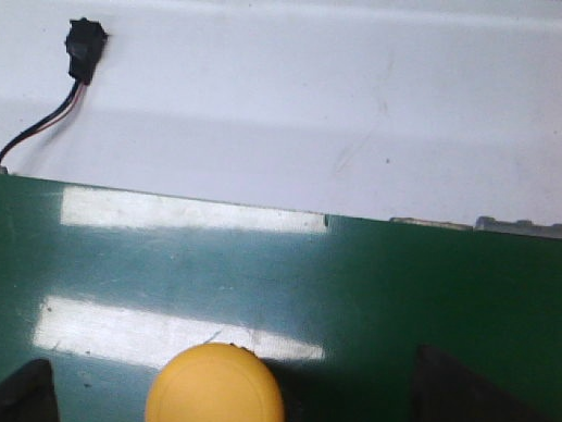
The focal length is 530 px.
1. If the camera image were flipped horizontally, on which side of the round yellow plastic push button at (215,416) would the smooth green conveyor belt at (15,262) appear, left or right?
right
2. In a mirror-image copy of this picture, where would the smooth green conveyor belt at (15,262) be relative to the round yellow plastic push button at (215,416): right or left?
right
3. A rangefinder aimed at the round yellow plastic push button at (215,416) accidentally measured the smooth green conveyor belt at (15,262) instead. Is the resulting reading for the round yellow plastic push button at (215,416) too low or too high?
too high
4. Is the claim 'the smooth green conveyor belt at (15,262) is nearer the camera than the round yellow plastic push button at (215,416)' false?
yes
